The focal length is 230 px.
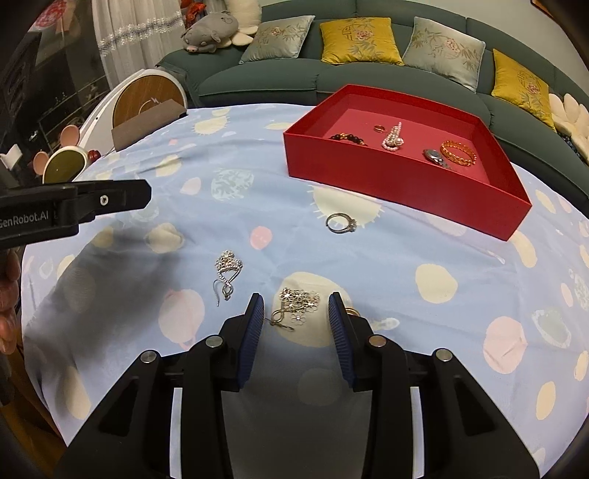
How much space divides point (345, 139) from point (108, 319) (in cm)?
32.6

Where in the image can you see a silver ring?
(341, 223)

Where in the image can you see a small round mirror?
(64, 167)

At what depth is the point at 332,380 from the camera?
106mm

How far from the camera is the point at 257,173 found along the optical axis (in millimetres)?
230

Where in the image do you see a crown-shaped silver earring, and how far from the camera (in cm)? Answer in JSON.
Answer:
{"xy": [228, 273], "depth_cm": 15.8}

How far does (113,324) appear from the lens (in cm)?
13.3

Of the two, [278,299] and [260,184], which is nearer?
[278,299]

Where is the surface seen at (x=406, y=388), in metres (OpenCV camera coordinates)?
(0.034, 0.045, 0.051)

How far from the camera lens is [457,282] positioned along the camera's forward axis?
0.432ft

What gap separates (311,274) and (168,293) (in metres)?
0.109

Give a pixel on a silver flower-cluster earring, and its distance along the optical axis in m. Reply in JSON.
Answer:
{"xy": [300, 298], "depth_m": 0.141}

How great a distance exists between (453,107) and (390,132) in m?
0.618

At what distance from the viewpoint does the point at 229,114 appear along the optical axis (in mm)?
374

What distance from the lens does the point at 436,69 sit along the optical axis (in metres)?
0.702

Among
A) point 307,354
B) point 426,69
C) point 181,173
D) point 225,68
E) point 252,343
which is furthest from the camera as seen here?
point 225,68

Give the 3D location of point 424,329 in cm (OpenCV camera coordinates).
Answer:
(8.0, 5.6, 11.6)

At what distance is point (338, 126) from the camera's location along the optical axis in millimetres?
297

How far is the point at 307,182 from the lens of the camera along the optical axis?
21.0 cm

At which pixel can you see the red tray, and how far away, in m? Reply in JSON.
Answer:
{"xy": [405, 184], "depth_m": 0.169}

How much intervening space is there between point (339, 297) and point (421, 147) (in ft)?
0.835

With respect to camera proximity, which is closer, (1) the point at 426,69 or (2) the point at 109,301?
(2) the point at 109,301
